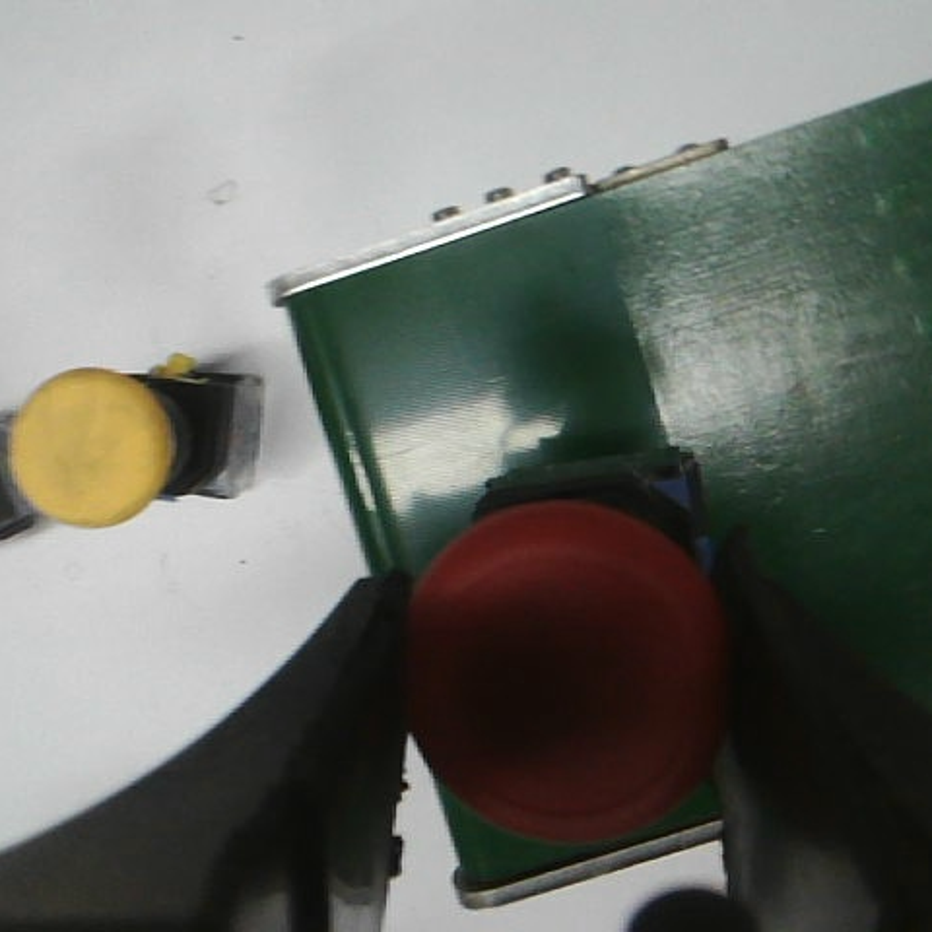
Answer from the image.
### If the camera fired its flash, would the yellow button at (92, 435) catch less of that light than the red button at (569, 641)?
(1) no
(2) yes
(2) yes

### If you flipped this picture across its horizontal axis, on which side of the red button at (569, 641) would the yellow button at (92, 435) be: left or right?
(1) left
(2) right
(1) left

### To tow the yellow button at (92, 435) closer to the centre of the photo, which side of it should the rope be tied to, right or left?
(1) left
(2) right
(2) right

